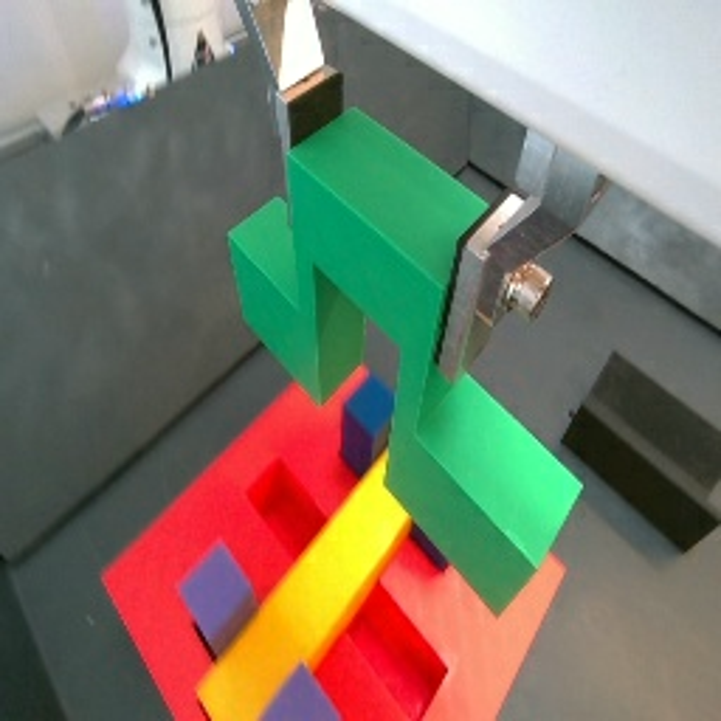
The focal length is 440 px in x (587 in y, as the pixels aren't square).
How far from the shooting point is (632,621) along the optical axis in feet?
1.140

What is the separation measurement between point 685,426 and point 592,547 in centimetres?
13.2

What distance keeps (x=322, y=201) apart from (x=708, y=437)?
1.407ft

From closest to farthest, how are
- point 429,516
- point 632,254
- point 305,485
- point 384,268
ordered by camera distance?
point 384,268 → point 429,516 → point 305,485 → point 632,254

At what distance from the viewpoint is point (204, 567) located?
24.8cm

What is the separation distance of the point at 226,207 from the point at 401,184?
337 millimetres

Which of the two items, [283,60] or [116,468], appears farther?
[116,468]

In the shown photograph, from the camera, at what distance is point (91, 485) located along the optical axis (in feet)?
1.236

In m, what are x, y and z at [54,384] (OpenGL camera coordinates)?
(-0.246, -0.013, -0.361)

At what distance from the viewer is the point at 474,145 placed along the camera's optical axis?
0.643 metres

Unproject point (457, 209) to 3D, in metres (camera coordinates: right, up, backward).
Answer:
(0.033, 0.036, -0.139)

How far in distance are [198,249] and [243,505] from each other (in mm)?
203

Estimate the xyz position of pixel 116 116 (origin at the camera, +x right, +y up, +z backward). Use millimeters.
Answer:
(-206, 163, -383)

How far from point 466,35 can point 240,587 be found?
0.231 meters

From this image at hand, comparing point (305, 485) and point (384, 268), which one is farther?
point (305, 485)

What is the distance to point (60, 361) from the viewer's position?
36.4 cm

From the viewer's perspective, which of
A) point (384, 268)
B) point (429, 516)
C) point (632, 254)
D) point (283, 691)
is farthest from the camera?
point (632, 254)

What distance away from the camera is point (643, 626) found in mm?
346

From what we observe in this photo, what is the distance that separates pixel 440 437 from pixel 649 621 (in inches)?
11.81

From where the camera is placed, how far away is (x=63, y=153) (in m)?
0.362

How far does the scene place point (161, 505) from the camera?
381mm

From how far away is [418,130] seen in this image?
1.917ft

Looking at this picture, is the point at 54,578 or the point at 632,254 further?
the point at 632,254
